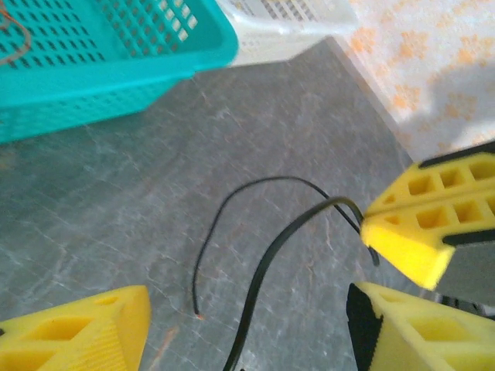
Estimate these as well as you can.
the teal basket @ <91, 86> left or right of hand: Left.
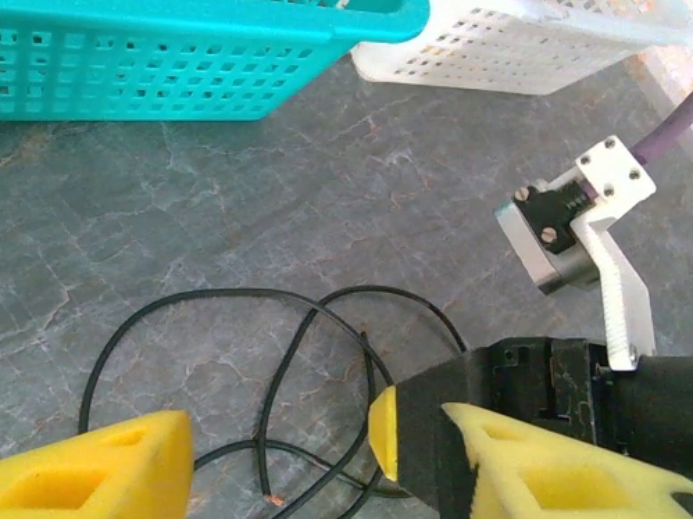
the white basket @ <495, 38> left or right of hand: Right.
